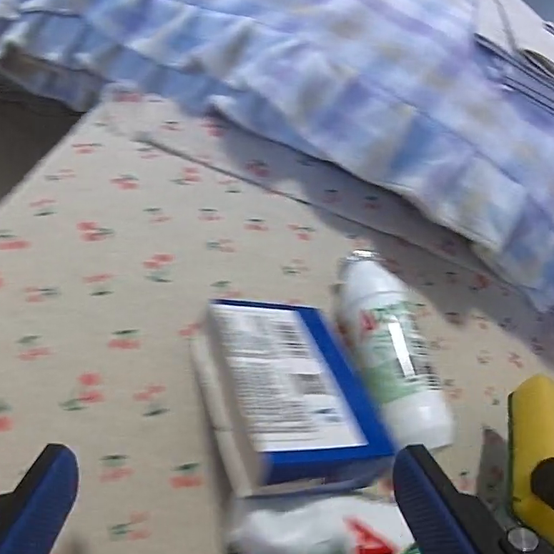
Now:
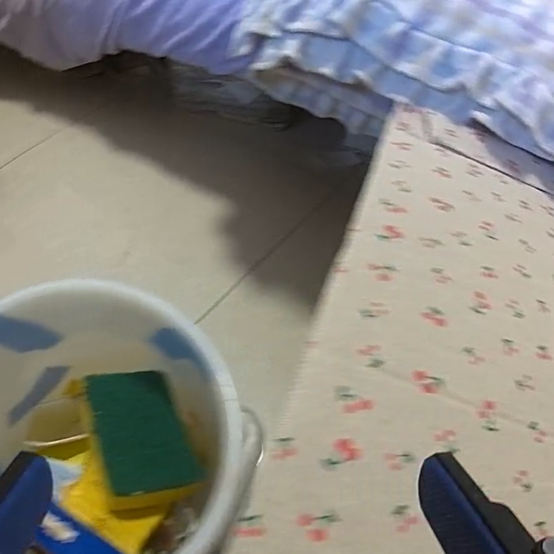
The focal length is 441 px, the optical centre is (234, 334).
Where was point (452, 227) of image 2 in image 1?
[93, 267]
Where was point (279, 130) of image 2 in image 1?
hidden
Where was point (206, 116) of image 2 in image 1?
[13, 106]
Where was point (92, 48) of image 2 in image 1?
out of view
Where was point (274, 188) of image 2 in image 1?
hidden
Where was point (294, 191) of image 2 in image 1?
hidden
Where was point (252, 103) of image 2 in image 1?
hidden
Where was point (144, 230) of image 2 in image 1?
out of view
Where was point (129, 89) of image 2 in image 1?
out of view
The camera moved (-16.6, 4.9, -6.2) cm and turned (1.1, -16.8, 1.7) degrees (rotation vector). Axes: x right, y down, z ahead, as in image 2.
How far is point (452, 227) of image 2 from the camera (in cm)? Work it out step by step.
Match in image 1: (93, 267)
Lens distortion: too large to triangulate
Estimated depth ≈ 28.5 cm
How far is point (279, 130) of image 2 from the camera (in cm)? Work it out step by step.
Match in image 1: hidden, so can't triangulate
Estimated depth ≈ 86.9 cm
